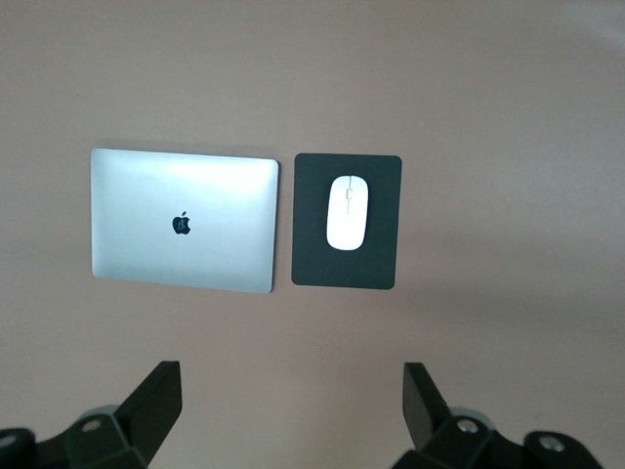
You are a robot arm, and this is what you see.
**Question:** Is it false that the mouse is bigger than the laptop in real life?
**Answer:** yes

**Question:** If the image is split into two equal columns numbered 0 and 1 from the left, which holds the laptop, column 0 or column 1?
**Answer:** column 0

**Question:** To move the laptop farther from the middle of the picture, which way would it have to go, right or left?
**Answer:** left

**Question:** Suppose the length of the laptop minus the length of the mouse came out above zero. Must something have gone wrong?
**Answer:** no

